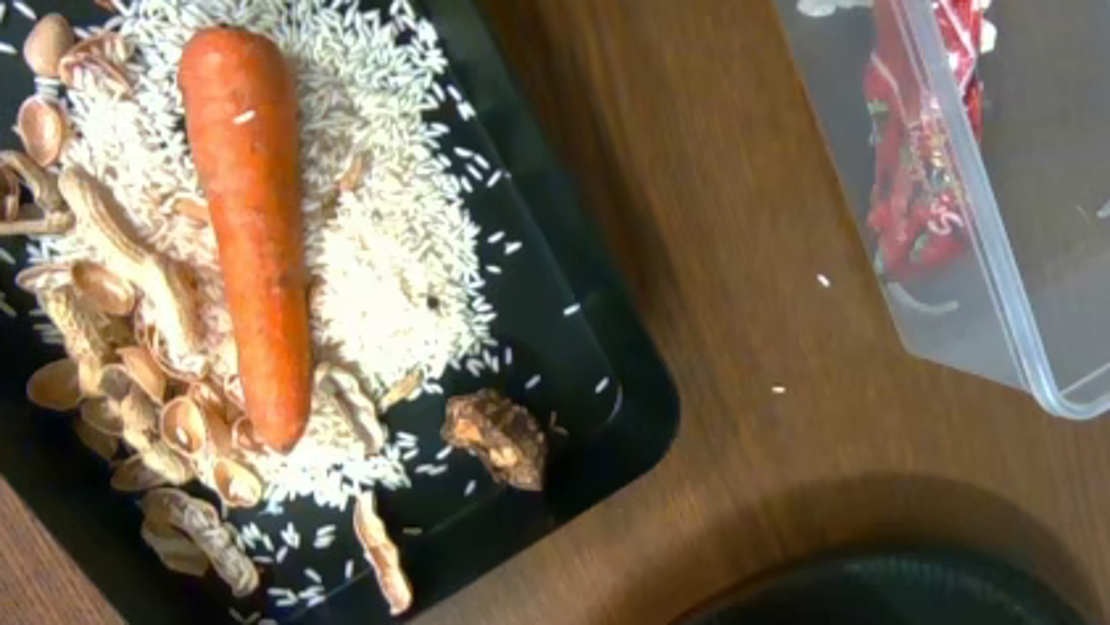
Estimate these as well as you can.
Prompt: Imagine a barrier running down the left edge of the frame. Which would be nearer to it sideways, the carrot or the brown chunk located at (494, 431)? Answer in JSON.
Response: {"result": "the carrot"}

Prompt: Tapping the carrot on its left side as the camera sees it: will that move the carrot away from the brown chunk? Answer in JSON.
Response: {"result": "no"}

Prompt: Viewed upside down, would the carrot look higher in the photo than the brown chunk? Answer in JSON.
Response: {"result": "no"}

Prompt: In a Cartesian frame with y pointing up over the image, would subtracting the y of the carrot from the y of the brown chunk give a positive or negative number? Answer in JSON.
Response: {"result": "negative"}

